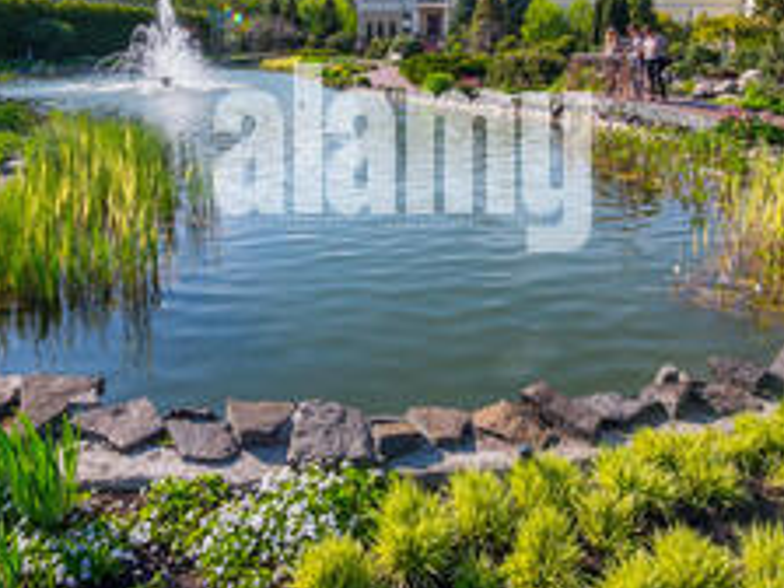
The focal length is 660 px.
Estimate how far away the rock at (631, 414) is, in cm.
302.0
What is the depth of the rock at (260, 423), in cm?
284.0
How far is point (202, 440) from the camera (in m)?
2.751
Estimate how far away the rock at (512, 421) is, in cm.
288.5
